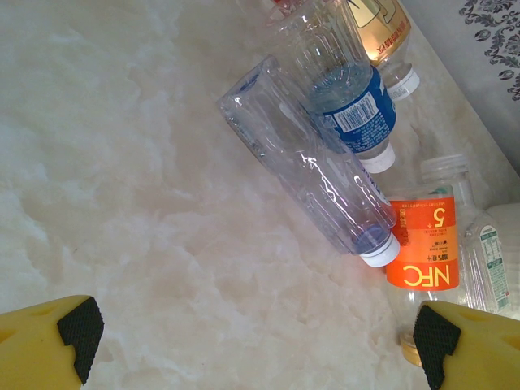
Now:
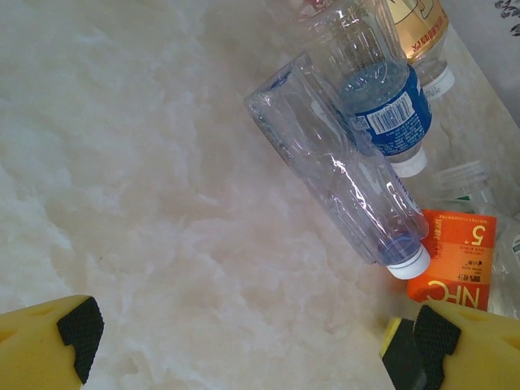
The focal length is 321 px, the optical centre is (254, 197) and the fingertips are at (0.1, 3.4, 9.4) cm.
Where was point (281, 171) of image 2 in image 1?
[254, 167]
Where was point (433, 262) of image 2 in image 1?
[403, 248]
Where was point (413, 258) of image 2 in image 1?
[384, 246]
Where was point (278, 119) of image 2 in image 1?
[250, 119]
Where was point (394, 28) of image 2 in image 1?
[357, 31]
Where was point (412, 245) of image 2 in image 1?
[382, 234]
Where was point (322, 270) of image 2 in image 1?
[295, 263]
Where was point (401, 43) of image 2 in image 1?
[365, 46]
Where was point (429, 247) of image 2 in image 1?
[398, 235]
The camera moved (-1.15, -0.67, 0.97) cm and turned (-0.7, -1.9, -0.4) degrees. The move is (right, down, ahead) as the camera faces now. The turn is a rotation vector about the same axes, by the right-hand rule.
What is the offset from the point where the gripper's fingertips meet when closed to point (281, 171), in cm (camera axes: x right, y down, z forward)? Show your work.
Match in image 1: (254, 167)
Lens distortion: small
With the camera's turn undone = (254, 167) rotated by (0.7, 1.9, 0.4) degrees = (265, 163)
Shift in x = 265 - 281 = -16 px
Pixels from centre = 265 - 254 = 11 px
Depth = (focal length * move right - pixels from centre * move ahead) / shift = (321 * (-1.15) - 11 * 0.97) / (-16) = (-369.15 - 10.67) / (-16) = -379.82 / (-16) = 23.7 cm
Right of the camera = (x - centre x) * depth / focal length = (281 - 254) * 23.7 / 321 = 2.0 cm
Down from the camera = (y - centre y) * depth / focal length = (171 - 197) * 23.7 / 321 = -1.9 cm
From the fingertips = (right, down, depth) - fingertips = (2.0, -1.9, 23.7) - (0.1, 3.4, 9.4) = (1.9, -5.3, 14.3) cm
Between the fingers? no
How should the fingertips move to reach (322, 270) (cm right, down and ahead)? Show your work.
Match in image 1: (295, 263)
Lens distortion: small
With the camera's turn undone = (295, 263) rotated by (0.7, 1.9, 0.4) degrees = (305, 260)
Shift in x = 305 - 322 = -17 px
Pixels from centre = 305 - 254 = 51 px
Depth = (focal length * move right - pixels from centre * move ahead) / shift = (321 * (-1.15) - 51 * 0.97) / (-17) = (-369.15 - 49.47) / (-17) = -418.62 / (-17) = 24.6 cm
Right of the camera = (x - centre x) * depth / focal length = (322 - 254) * 24.6 / 321 = 5.2 cm
Down from the camera = (y - centre y) * depth / focal length = (270 - 197) * 24.6 / 321 = 5.6 cm
From the fingertips = (right, down, depth) - fingertips = (5.2, 5.6, 24.6) - (0.1, 3.4, 9.4) = (5.1, 2.2, 15.2) cm
Between the fingers? no
